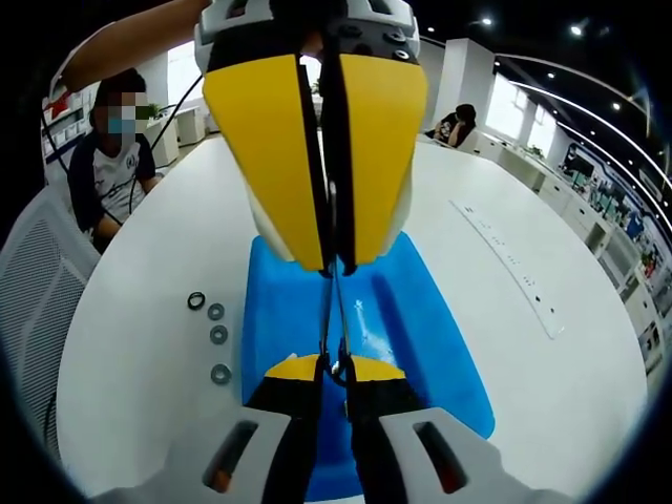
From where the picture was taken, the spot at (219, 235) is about 23.3 cm away.
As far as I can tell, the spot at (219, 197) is 29.4 cm from the camera.
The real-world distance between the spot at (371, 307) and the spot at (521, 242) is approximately 32.7 cm.
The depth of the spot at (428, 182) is 41.0 cm.
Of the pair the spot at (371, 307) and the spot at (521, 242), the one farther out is the spot at (521, 242).
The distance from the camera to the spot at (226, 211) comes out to 27.0 cm.
